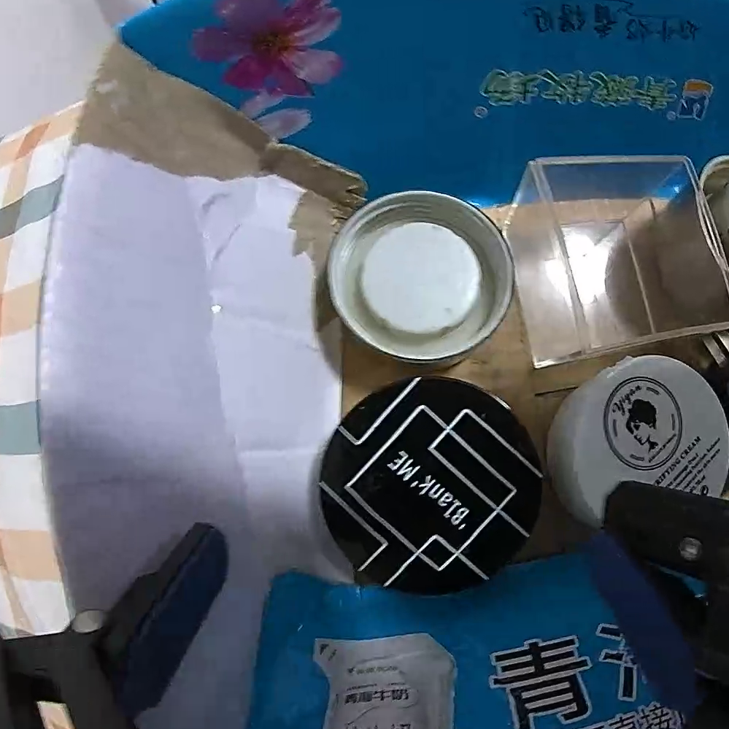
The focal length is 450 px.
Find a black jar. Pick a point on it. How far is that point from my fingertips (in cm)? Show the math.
Where the fingertips would meet: pixel (405, 511), depth ≈ 13.1 cm
Black jar: pixel (430, 484), depth ≈ 13.9 cm
Forward = object depth − fingertip depth = 13.9 − 13.1 = 0.8 cm
Right of the fingertips ≈ 0.8 cm
Down from the fingertips ≈ -0.7 cm
Total distance = √(forward² + right² + down²) = √(0.8² + 0.8² + (-0.7)²) = 1.3 cm
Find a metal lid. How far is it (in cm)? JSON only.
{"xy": [419, 287], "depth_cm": 14.9}
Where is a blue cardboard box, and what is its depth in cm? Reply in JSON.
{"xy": [586, 46], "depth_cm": 11.0}
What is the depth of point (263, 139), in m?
0.132
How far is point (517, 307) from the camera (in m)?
0.175
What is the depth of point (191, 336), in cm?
12.1
